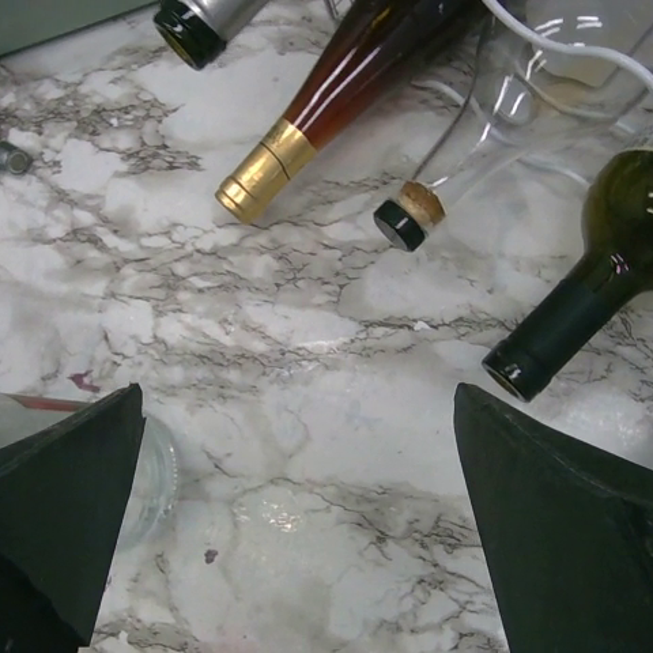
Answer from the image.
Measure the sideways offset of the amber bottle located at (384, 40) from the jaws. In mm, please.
right: 44 mm
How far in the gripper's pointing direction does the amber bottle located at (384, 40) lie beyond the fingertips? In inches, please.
9.1 in
